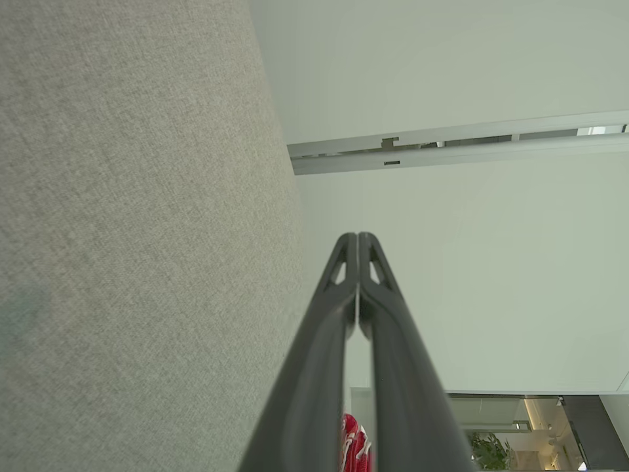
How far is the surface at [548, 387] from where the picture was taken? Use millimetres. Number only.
990
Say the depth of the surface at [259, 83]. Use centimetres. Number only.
31.2
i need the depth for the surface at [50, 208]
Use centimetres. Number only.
13.3
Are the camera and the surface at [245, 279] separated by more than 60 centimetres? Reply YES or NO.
NO
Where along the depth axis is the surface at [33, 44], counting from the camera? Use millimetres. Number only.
126
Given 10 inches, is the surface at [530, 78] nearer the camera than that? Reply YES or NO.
NO
